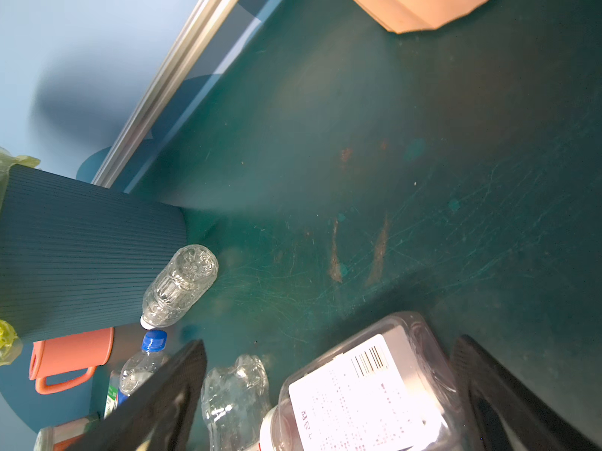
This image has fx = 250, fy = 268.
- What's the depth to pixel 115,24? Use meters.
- about 0.383 meters
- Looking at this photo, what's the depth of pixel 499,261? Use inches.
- about 6.0 inches
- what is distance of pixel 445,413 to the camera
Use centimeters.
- about 13.8 centimeters
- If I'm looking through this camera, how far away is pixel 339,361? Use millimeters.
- about 179 millimeters
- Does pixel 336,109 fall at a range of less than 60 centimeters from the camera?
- yes
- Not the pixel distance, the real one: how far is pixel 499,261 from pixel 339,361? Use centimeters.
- about 12.1 centimeters
